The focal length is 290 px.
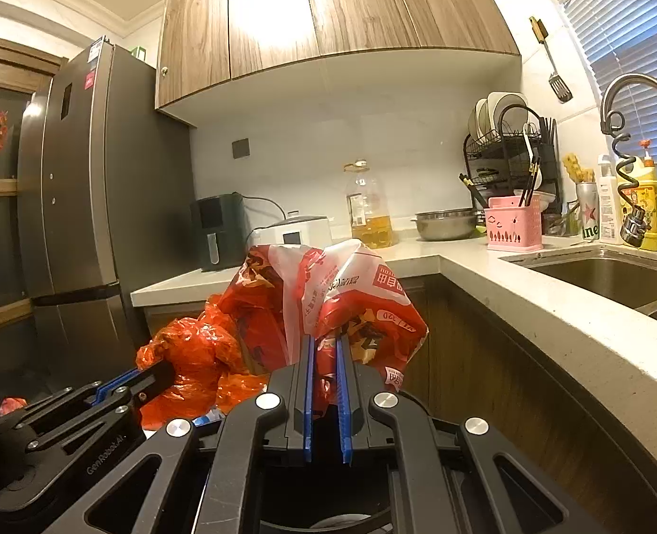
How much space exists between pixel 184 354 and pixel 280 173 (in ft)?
4.04

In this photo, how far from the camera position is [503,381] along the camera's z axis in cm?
40.0

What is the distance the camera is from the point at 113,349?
75.6 centimetres

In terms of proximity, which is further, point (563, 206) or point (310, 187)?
point (310, 187)

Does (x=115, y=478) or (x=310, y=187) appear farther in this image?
(x=310, y=187)

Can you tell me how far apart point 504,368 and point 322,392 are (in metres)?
0.43

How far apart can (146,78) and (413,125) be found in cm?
121.8

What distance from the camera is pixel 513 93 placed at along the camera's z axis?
76.0 centimetres

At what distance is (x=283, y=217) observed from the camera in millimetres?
1300

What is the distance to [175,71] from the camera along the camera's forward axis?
0.91 meters

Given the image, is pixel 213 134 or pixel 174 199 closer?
pixel 174 199

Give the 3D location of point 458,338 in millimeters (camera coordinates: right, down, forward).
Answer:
(327, 177, 672)

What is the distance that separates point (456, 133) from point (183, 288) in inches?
51.09

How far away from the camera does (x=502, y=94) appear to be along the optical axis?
770 millimetres

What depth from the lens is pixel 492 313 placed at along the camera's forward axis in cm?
45.7

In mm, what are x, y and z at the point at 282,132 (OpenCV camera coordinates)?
(-212, -632, 1264)

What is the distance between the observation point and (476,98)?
1.13 m

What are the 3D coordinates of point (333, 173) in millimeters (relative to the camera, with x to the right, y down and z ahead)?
(23, -419, 1267)

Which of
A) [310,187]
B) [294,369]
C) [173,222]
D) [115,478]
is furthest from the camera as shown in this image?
[310,187]

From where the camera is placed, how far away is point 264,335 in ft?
0.46

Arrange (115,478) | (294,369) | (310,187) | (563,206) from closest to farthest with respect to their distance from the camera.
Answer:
(115,478) → (294,369) → (563,206) → (310,187)

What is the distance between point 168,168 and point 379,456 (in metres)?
1.36

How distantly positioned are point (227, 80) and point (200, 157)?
51.1 cm
